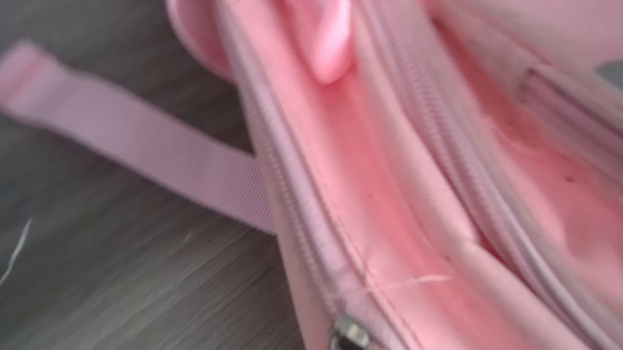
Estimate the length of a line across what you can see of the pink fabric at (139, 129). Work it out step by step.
Actual span: about 2.7 cm
Endpoints: (122, 164), (151, 106)
Span in pixels = sqrt((151 - 122)^2 + (164 - 106)^2) = 65 px
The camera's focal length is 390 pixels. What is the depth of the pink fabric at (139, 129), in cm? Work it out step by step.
Depth = focal length * actual span / span in pixels = 390 * 2.7 / 65 = 16.2 cm
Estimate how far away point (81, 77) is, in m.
0.17
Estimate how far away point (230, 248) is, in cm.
18.5
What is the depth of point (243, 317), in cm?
18.2
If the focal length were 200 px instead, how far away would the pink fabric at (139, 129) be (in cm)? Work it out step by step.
Depth = focal length * actual span / span in pixels = 200 * 2.7 / 65 = 8.3 cm
